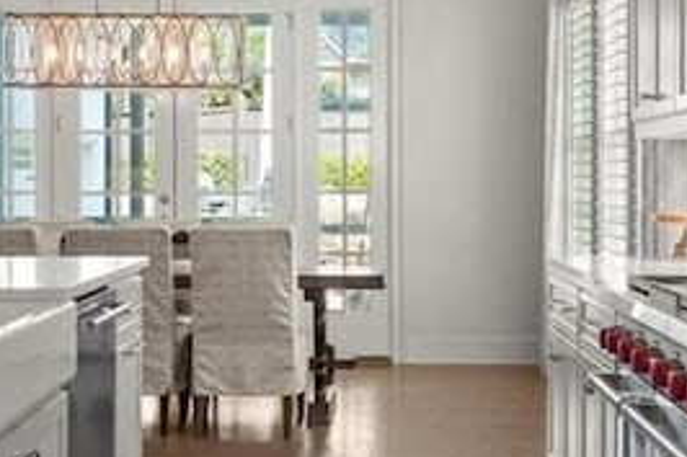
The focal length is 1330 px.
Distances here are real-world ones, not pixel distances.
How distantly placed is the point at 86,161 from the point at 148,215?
508mm

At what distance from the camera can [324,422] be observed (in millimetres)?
6147

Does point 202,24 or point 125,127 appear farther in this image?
point 125,127

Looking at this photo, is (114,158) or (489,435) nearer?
(489,435)

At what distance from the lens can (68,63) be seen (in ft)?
21.2

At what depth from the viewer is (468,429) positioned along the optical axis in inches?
237

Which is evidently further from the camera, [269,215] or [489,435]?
[269,215]

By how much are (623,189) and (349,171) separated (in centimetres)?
218

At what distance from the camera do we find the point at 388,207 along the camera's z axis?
8085 millimetres

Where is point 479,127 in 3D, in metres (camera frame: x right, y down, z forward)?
(0.82, -0.61, 8.04)

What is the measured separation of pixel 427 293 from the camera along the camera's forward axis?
26.5 ft

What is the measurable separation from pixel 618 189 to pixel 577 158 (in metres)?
0.89

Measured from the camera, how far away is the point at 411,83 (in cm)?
803

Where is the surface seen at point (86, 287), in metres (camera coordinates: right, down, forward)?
(-0.69, 0.16, 3.57)

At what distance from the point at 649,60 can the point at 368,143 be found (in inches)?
136

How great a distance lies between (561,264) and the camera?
450 cm

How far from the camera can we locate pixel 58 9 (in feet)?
26.6

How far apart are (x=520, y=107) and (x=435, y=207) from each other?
2.61ft

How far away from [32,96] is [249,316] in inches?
115

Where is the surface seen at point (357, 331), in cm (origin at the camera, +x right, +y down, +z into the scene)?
(9, 63, 814)

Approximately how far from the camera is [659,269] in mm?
4042
